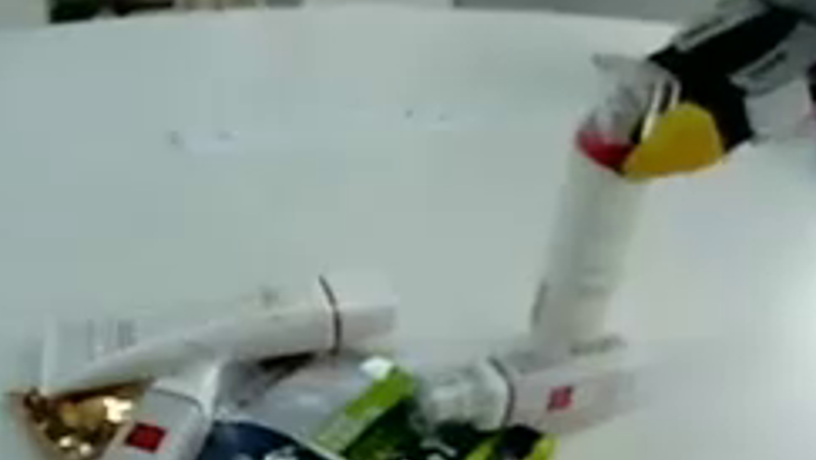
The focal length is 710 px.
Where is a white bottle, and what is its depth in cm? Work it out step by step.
Location: (347, 307)
Endpoints: (40, 365), (394, 300)
Apparent size = √((394 − 40)² + (365 − 300)²) = 360 px
Real size ≈ 18.9 cm
Distance from the camera = focal length × real size ÷ apparent size = 710 × 18.9 ÷ 360 = 37.3 cm
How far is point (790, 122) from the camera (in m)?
0.287
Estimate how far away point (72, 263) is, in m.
0.431
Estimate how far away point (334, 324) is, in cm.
36.2
